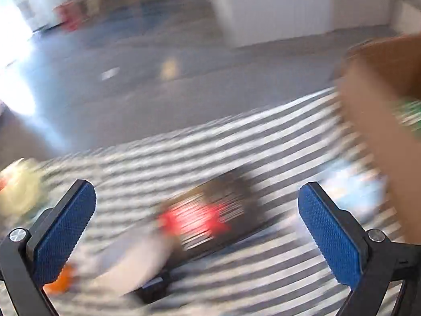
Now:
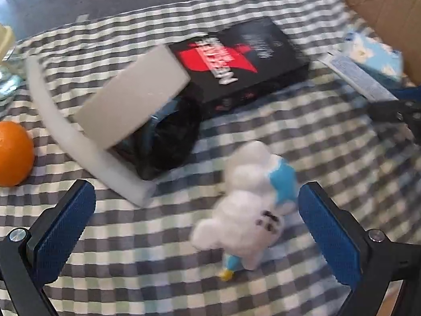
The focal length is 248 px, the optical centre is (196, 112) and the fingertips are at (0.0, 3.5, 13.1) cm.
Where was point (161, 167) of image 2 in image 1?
[148, 301]
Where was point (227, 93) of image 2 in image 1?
[194, 254]
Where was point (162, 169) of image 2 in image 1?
[149, 301]
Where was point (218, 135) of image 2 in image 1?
[186, 279]
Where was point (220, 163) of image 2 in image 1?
[185, 301]
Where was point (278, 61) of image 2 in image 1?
[243, 222]
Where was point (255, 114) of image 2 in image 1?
[217, 262]
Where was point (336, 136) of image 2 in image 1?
[279, 281]
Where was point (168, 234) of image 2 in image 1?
out of view
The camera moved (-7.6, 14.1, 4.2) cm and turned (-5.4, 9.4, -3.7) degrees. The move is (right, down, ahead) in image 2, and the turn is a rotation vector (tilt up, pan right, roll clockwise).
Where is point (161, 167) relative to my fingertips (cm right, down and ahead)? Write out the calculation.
Same point in image 1: (148, 301)
Lens distortion: too large to triangulate
Depth by eye ~ 16.4 cm
Right of the camera ~ -2.3 cm
Down from the camera ~ 3.8 cm
From the fingertips = (right, down, depth) - fingertips = (-2.3, 3.8, 16.4) - (0.0, 3.5, 13.1) = (-2.3, 0.3, 3.3) cm
Between the fingers? no
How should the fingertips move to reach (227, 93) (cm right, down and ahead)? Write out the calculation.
Same point in image 1: (194, 254)
Lens distortion: too large to triangulate
Depth by eye ~ 19.2 cm
Right of the camera = (x - centre x) * depth / focal length = (227 - 196) * 19.2 / 248 = 2.4 cm
Down from the camera = (y - centre y) * depth / focal length = (93 - 112) * 19.2 / 248 = -1.5 cm
From the fingertips = (right, down, depth) - fingertips = (2.4, -1.5, 19.2) - (0.0, 3.5, 13.1) = (2.4, -5.0, 6.1) cm
Between the fingers? no
